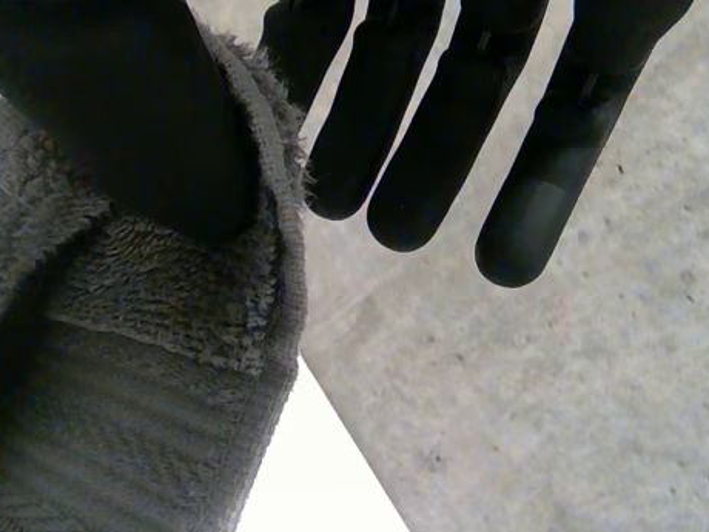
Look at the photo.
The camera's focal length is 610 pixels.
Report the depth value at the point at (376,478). 72.4cm
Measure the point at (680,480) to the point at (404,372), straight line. 29.7cm
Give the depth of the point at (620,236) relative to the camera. 63.9cm
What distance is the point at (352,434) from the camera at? 74.3cm
